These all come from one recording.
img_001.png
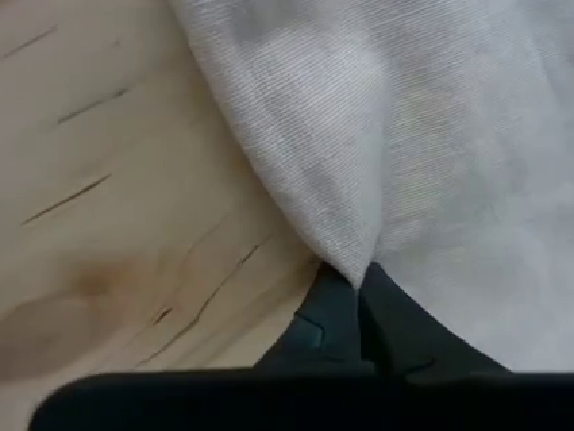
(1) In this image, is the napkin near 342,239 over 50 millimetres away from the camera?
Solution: yes
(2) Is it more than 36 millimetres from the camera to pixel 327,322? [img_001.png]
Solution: yes
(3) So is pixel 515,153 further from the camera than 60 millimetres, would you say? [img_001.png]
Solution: yes
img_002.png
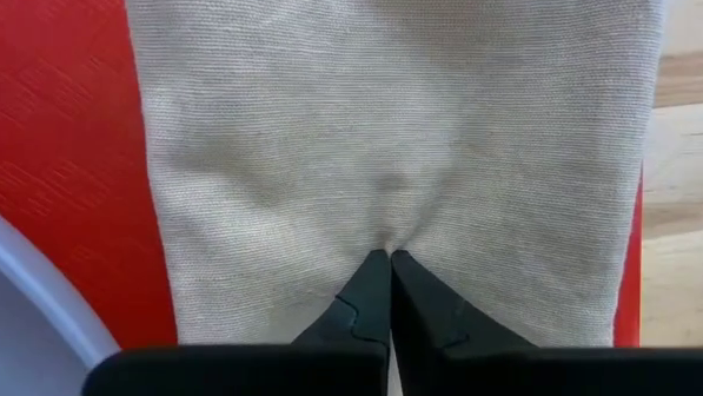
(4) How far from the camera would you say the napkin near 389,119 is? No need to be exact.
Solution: 105 millimetres
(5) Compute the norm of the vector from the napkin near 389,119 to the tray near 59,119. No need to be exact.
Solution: 82 millimetres
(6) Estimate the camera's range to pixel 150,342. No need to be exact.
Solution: 103 millimetres
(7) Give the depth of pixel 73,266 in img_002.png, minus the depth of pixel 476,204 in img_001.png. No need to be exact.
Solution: -41 millimetres
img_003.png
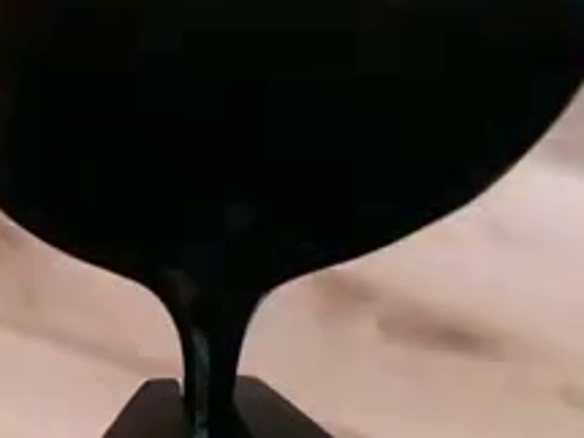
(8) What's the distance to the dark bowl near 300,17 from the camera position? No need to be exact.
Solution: 88 millimetres
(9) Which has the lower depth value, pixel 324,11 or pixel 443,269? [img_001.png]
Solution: pixel 324,11
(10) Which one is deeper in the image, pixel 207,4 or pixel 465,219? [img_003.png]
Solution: pixel 465,219
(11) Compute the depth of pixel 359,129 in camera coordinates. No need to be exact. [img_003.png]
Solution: 93 millimetres
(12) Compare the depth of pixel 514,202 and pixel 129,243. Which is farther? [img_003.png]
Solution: pixel 514,202
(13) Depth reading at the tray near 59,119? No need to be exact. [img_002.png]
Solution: 93 millimetres
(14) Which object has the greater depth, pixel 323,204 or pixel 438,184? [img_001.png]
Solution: pixel 438,184
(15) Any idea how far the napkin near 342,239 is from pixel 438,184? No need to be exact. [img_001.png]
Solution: 42 millimetres
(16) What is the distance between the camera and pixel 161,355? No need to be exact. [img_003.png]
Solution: 247 millimetres
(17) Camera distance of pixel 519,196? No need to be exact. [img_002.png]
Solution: 109 millimetres
